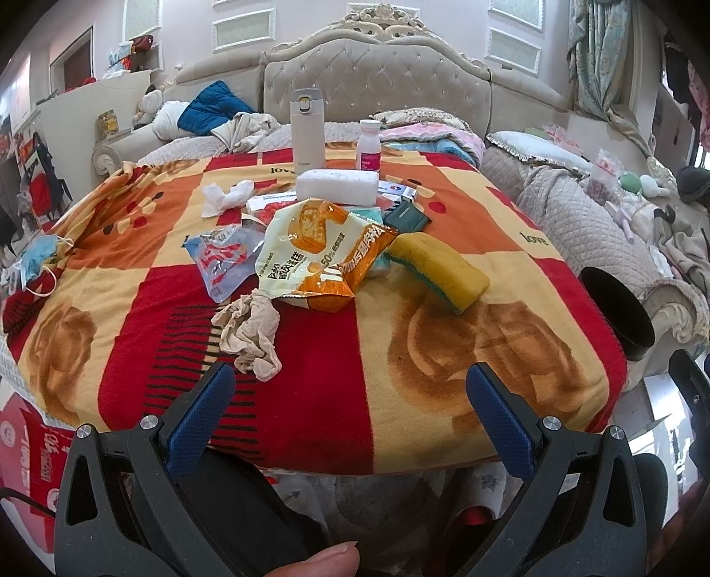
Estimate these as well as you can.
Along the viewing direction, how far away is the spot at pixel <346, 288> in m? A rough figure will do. 0.22 m
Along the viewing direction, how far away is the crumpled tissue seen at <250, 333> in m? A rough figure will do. 0.19 m
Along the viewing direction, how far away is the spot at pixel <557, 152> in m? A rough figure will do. 1.12 m
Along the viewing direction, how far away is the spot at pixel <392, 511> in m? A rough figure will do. 0.48 m
